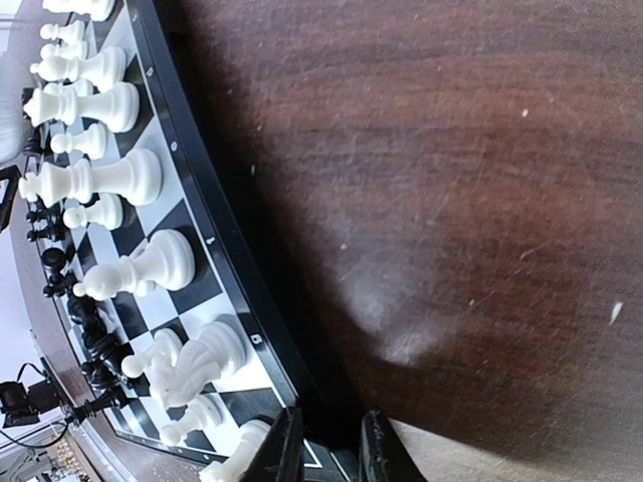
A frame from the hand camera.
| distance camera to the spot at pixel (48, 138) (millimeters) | 178 |
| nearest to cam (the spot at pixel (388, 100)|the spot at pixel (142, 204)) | spot at pixel (388, 100) |
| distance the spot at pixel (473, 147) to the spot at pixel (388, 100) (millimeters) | 23 |
